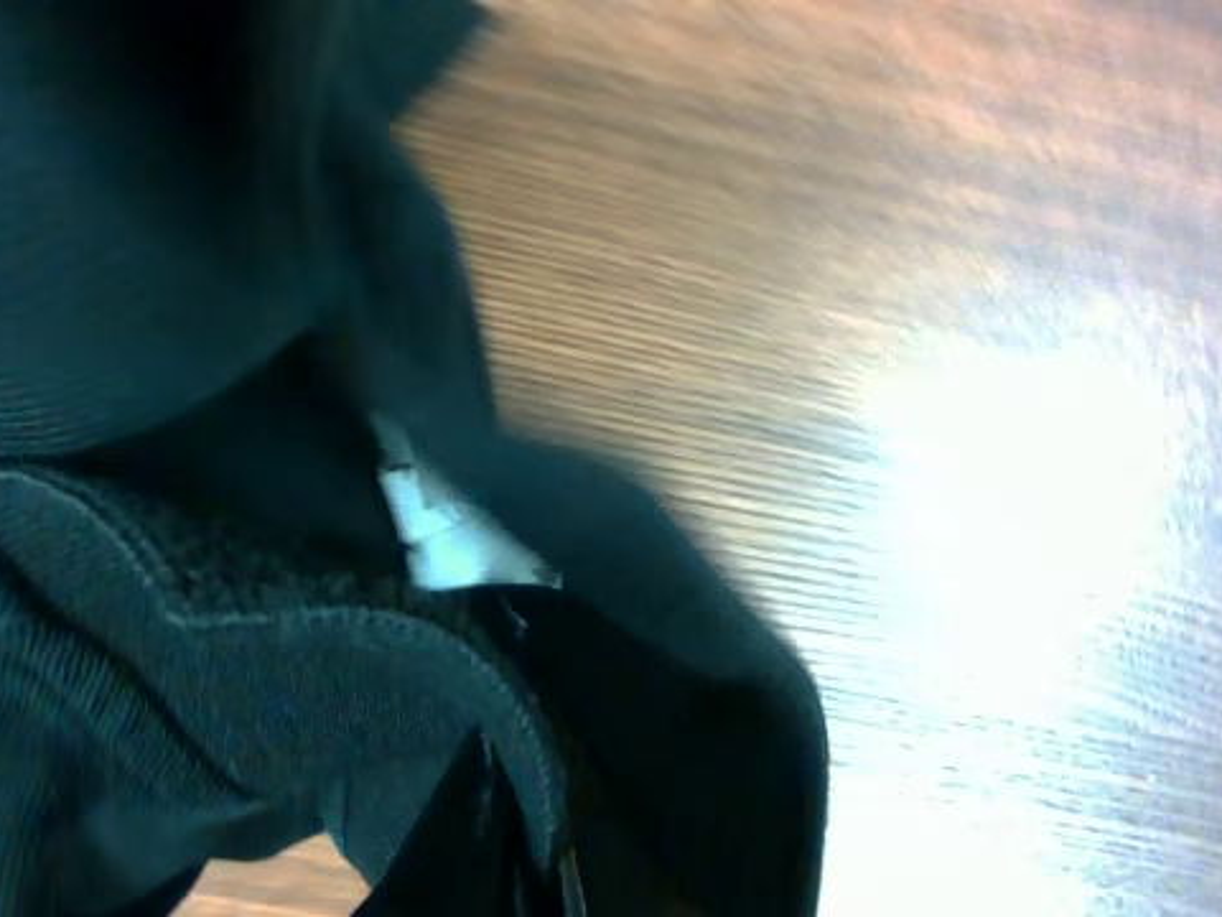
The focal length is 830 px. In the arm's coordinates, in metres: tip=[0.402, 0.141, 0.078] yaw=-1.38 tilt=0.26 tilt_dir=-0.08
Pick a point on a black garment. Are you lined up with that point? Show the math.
Black garment: pixel (103, 284)
Where the gripper would land: (517, 546)
Error right in the picture ≈ -0.071 m
Error up in the picture ≈ 0.055 m
Picture right, in the arm's axes = (cos(yaw), sin(yaw)) = (cos(-1.38), sin(-1.38)) = (0.190, -0.982)
Picture up, in the arm's axes = (-sin(yaw), cos(yaw)) = (0.982, 0.190)
Move = error right × picture right + error up × picture up = -0.071 × (0.190, -0.982) + 0.055 × (0.982, 0.190) = (0.041, 0.080) m
Goal = tip + move = (0.402, 0.141) + (0.041, 0.080) = (0.443, 0.221) m
Length of the move = √(0.041² + 0.080²) = 0.090 m
Lined up (within 0.02 m)? 0.090 ≥ 0.02, so no
